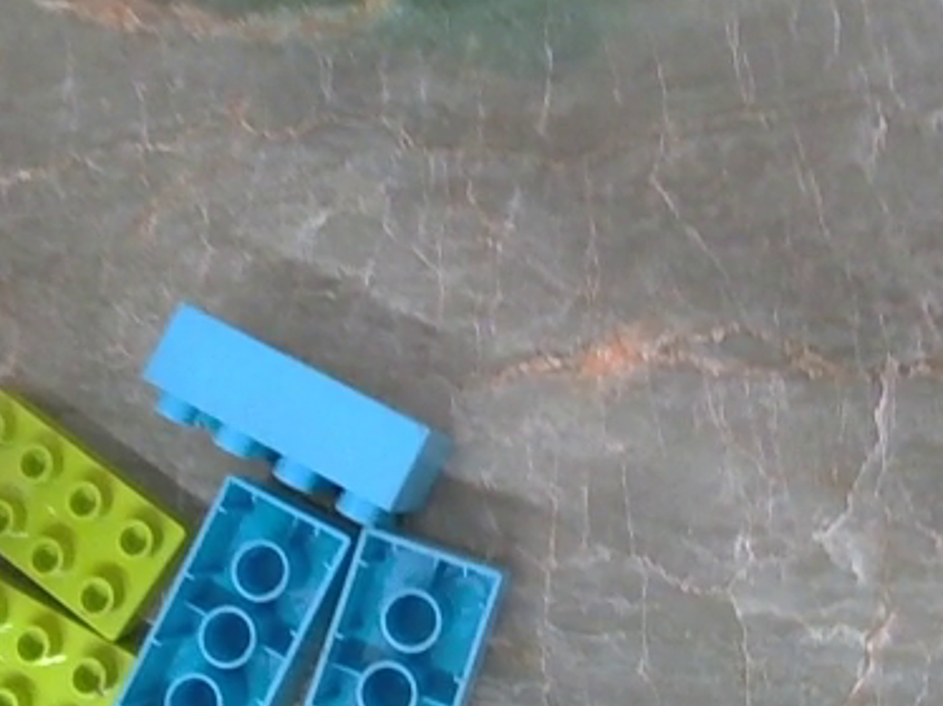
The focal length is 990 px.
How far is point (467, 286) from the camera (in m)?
0.240
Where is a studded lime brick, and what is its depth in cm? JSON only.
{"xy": [16, 477], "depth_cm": 23.9}
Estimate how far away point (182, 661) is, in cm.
22.2
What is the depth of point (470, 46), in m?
0.249
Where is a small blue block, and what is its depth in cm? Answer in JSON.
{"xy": [240, 629], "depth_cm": 22.3}
